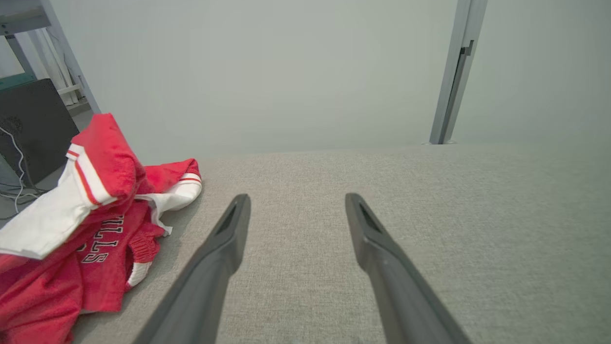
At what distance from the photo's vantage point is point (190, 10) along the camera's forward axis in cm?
51.1

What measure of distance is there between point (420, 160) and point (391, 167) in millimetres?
53

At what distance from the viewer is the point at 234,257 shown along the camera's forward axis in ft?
0.270

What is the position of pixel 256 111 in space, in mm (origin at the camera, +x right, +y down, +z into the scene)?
(-131, -161, 636)

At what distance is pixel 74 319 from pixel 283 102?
0.547m

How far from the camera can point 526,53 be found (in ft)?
1.773

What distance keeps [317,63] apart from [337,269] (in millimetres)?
493

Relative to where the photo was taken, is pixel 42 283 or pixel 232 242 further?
pixel 42 283

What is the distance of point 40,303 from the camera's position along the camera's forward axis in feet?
0.537

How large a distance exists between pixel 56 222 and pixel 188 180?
158 mm

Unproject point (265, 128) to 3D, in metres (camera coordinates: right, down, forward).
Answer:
(-0.111, -0.120, 0.662)

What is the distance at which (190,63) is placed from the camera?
0.576 meters

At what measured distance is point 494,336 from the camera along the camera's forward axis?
159 millimetres

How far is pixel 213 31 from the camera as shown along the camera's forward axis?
0.534 m

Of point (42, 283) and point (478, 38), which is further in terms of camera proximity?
point (478, 38)

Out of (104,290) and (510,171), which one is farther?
(510,171)

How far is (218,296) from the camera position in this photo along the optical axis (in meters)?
0.071

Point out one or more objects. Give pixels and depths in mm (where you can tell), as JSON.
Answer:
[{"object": "dark panel", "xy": [25, 124]}, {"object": "garment", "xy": [89, 232], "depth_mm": 199}, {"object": "metal frame leg", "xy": [72, 56], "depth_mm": 576}]
